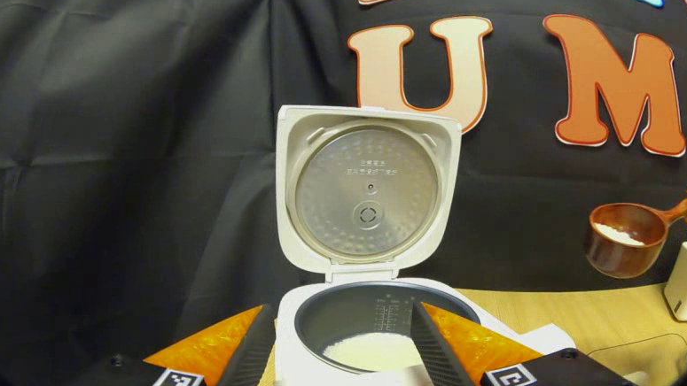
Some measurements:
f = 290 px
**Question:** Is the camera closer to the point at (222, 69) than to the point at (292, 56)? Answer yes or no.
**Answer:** yes

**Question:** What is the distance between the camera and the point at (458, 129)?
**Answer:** 332 mm

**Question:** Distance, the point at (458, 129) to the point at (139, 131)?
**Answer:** 595 mm

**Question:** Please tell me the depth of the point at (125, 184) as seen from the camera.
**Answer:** 457 mm

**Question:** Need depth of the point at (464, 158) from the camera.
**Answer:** 504 mm

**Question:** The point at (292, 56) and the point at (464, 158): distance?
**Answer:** 594 mm

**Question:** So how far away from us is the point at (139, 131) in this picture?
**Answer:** 471 mm

